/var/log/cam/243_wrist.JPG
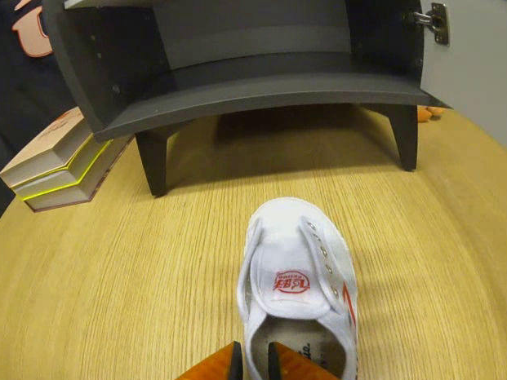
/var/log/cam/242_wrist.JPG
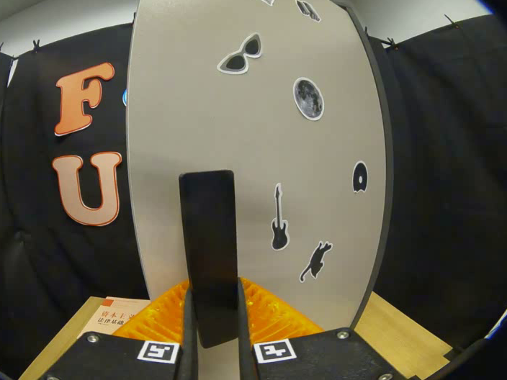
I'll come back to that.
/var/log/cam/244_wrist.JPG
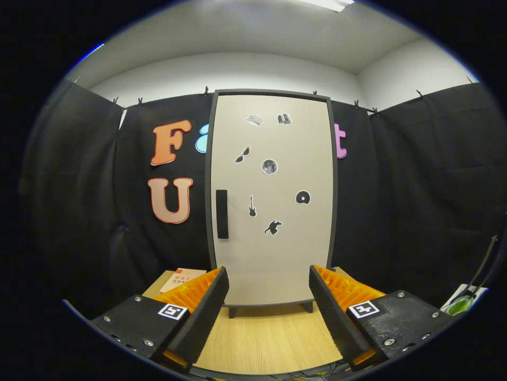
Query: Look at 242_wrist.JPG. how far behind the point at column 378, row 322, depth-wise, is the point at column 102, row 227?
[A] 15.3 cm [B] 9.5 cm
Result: [A] 15.3 cm
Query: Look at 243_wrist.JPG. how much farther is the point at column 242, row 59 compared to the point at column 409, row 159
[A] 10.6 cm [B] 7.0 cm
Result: [A] 10.6 cm
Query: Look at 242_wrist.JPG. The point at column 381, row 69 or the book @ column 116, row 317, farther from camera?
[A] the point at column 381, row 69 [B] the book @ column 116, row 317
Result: [A] the point at column 381, row 69
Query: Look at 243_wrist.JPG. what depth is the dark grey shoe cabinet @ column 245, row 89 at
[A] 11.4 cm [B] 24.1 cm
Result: [B] 24.1 cm
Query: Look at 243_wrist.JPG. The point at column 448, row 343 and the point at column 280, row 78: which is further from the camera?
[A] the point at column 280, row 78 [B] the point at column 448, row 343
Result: [A] the point at column 280, row 78
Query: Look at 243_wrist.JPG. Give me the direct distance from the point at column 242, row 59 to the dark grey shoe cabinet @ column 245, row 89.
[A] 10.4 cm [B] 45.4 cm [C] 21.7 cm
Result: [C] 21.7 cm
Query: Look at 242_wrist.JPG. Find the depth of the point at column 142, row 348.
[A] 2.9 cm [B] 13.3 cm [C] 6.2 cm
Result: [C] 6.2 cm
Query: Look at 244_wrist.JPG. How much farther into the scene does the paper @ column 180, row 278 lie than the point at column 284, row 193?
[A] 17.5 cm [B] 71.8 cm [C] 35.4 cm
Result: [A] 17.5 cm
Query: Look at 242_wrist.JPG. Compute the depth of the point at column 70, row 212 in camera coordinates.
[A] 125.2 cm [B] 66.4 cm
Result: [B] 66.4 cm
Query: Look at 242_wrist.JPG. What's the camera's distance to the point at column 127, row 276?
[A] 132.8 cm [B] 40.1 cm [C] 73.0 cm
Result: [C] 73.0 cm
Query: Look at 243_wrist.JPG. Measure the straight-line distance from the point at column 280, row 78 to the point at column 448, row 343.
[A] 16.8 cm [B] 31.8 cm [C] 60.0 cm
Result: [B] 31.8 cm
